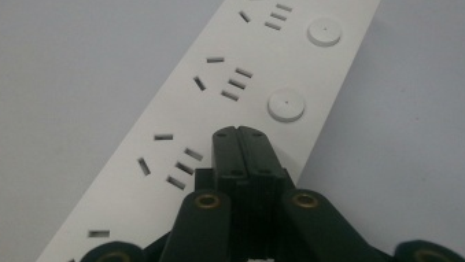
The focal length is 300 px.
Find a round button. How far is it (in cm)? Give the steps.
Pixel: (324, 30)
Edges: (307, 32), (340, 32)
Span in the image = 340 − 307 = 33 px
Physical span ≈ 1.4 cm
Depth = focal length × physical span ÷ span in the image = 300 × 1.4 ÷ 33 = 12.7 cm
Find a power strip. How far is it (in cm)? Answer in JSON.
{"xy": [258, 76], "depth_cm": 12.7}
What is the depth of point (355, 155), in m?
0.14
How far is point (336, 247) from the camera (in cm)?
5.5
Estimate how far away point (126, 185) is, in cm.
11.1
